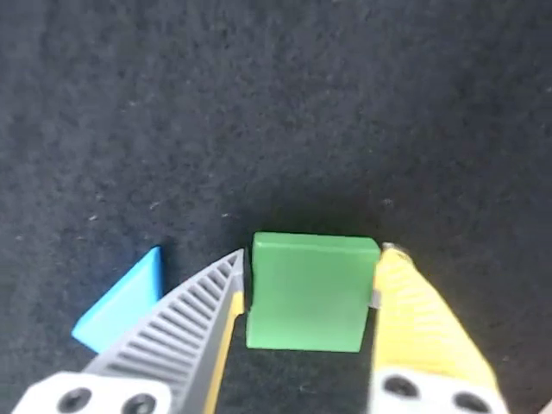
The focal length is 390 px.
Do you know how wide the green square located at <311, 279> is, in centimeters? 3.1
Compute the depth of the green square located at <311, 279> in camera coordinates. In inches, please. 4.1
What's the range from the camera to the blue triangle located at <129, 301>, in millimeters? 109
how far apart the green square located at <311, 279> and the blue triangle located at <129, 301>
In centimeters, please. 5.1
